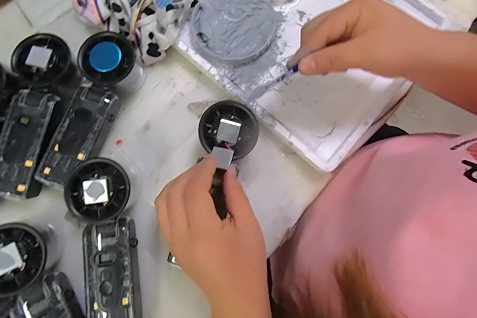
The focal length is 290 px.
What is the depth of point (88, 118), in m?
0.29
